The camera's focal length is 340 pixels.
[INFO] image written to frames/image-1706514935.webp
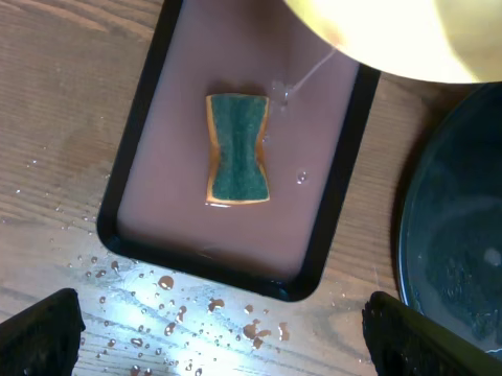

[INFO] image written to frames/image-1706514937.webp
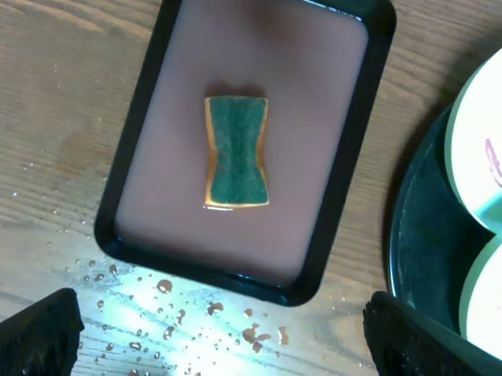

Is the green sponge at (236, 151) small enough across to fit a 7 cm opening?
Yes.

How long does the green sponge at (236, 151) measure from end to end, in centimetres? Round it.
Roughly 9 cm.

